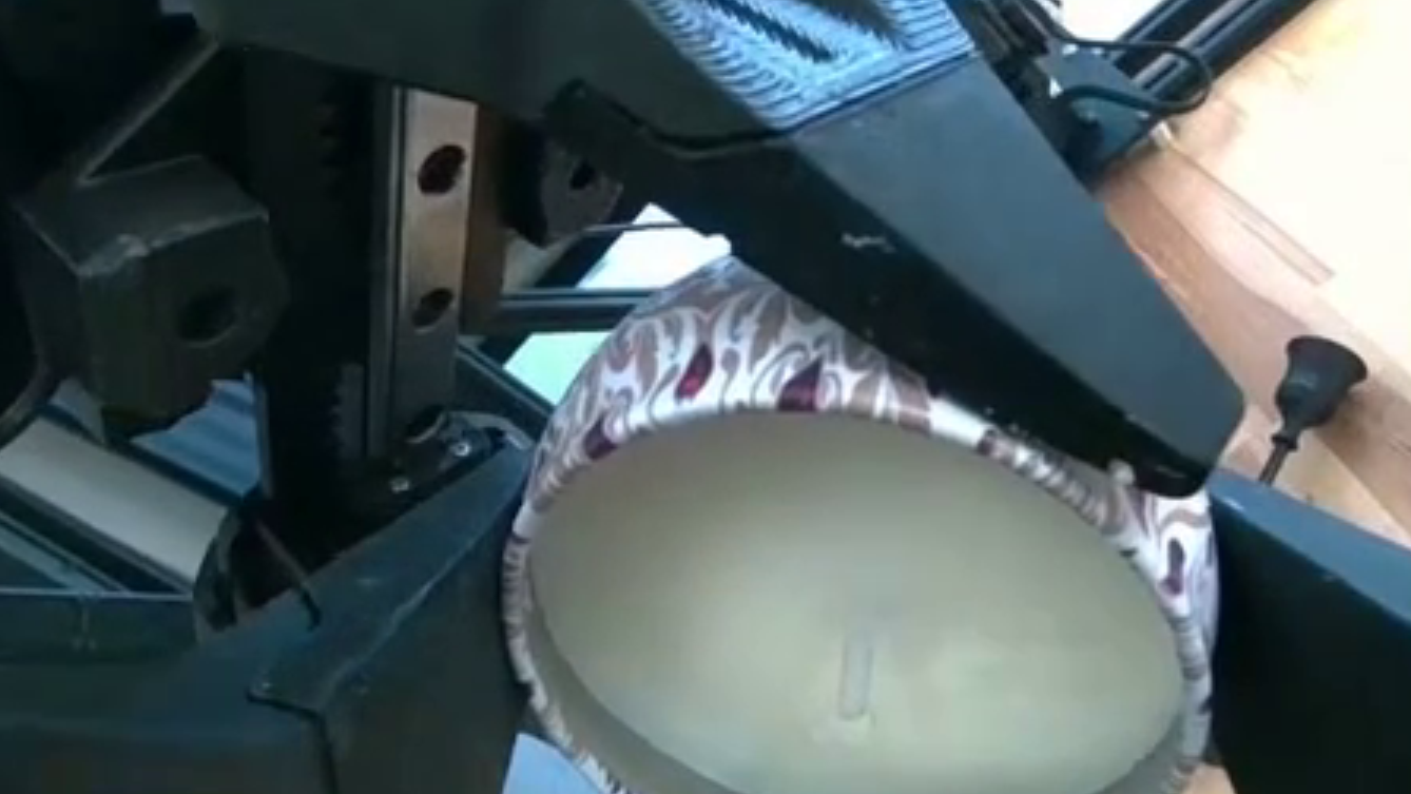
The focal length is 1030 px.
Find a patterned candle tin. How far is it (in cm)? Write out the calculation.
Pixel: (783, 539)
Opposite edges: (533, 469), (1180, 788)
Apparent span = sqrt((1180 - 533)^2 + (788 - 469)^2) = 721 px
Actual span: about 6.3 cm
Depth = focal length * actual span / apparent span = 1030 * 6.3 / 721 = 9.0 cm
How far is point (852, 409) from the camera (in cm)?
7.5
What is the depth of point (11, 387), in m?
0.11
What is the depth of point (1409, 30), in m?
0.54
